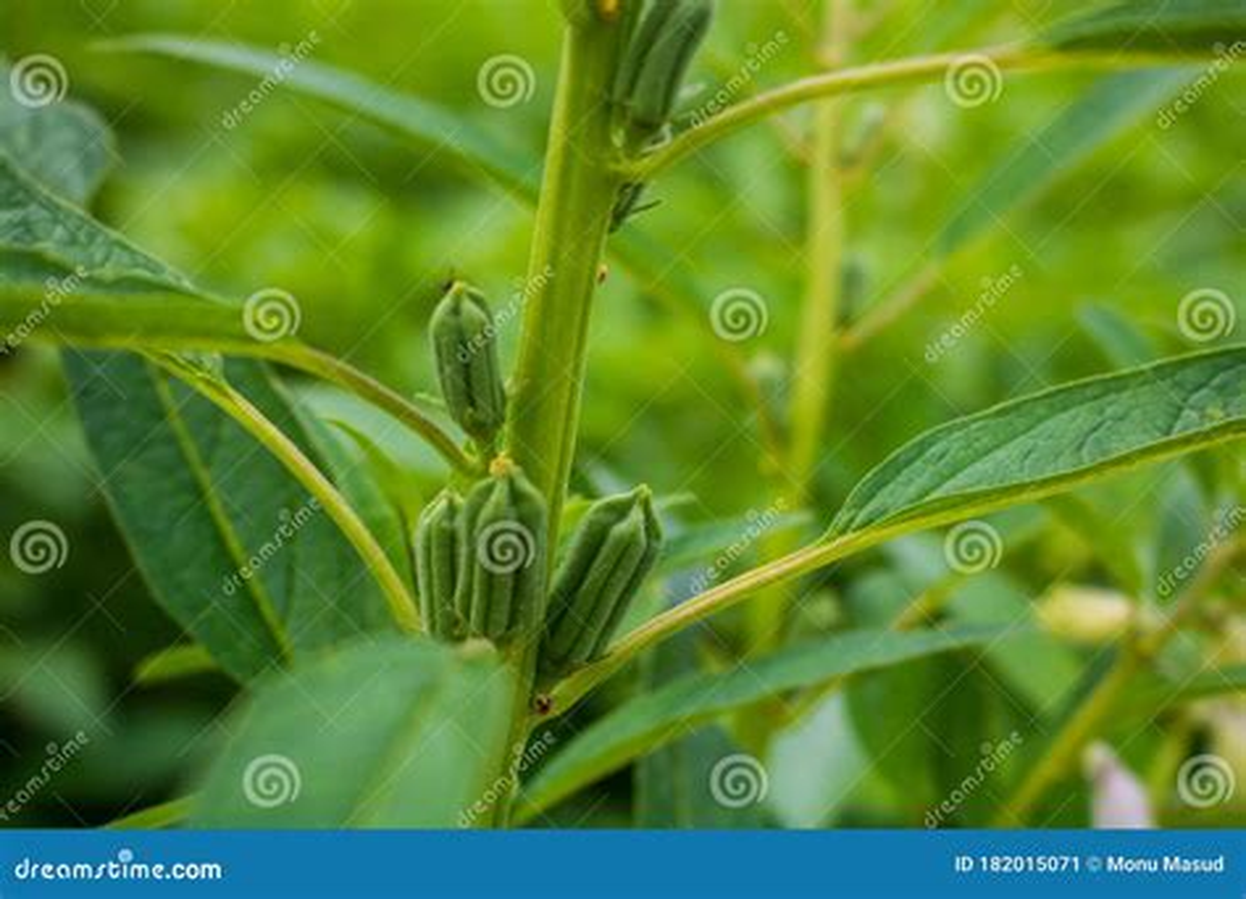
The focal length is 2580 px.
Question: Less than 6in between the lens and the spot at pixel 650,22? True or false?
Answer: False.

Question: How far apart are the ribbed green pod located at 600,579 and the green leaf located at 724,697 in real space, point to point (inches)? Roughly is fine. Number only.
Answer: 3

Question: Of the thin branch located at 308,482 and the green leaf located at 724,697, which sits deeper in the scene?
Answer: green leaf

